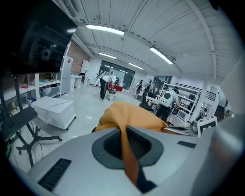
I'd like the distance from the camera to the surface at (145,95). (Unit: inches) 83.5 in
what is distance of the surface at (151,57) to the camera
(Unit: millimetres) 2576 mm
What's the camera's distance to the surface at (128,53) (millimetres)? 2995 mm
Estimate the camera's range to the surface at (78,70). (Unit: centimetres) 314.5 cm
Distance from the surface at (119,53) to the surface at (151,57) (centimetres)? 193.3 cm
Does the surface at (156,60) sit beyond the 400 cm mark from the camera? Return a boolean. False
